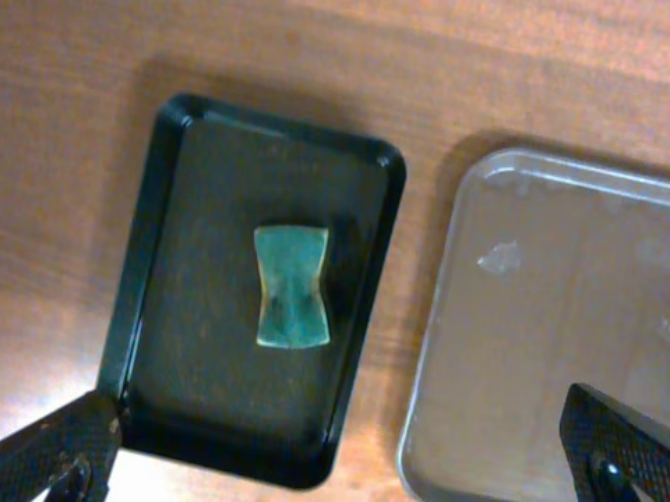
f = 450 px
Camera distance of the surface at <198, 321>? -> About 0.37 metres.
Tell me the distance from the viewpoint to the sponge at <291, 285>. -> About 0.34 metres.
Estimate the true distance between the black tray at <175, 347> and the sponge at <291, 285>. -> About 0.12 metres.
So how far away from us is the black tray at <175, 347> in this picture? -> About 0.38 metres.
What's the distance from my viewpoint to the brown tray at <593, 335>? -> About 0.37 metres.
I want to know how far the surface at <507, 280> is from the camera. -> About 0.37 metres.
